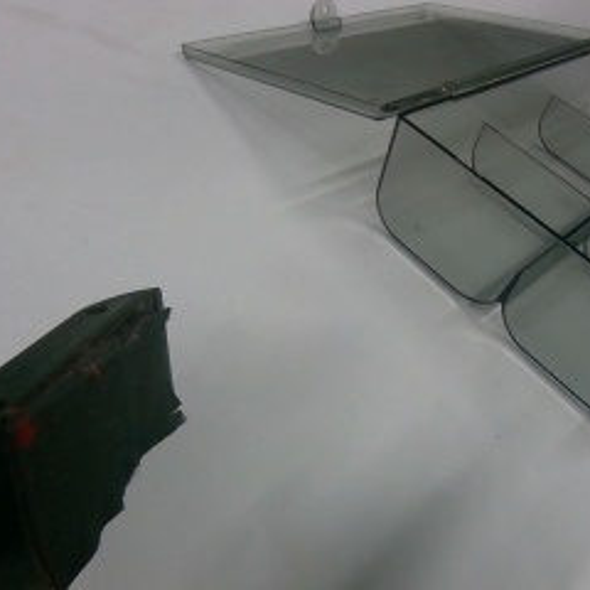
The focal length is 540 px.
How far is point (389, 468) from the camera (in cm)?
14.2
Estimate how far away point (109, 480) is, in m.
0.07
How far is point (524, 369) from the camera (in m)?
0.17
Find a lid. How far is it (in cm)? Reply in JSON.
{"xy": [382, 62], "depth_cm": 28.4}
